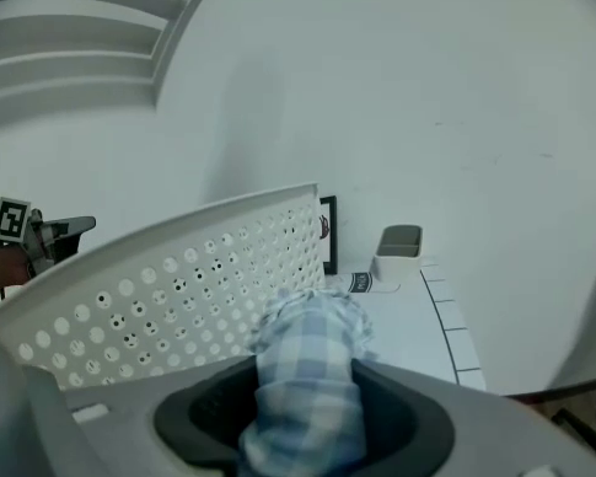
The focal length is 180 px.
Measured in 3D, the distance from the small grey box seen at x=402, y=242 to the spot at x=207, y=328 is 0.404 m.
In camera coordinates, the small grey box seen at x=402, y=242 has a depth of 0.383 m.
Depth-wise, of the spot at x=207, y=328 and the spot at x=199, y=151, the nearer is the spot at x=207, y=328.
